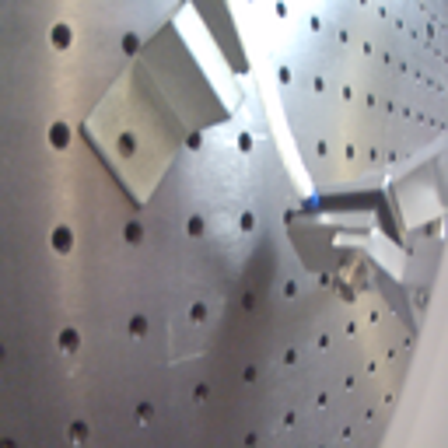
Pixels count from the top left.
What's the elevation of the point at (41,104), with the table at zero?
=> 0.000 m.
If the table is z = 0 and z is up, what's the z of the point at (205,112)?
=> 0.018 m.
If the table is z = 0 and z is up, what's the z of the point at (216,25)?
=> 0.020 m.
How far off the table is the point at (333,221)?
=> 0.044 m.
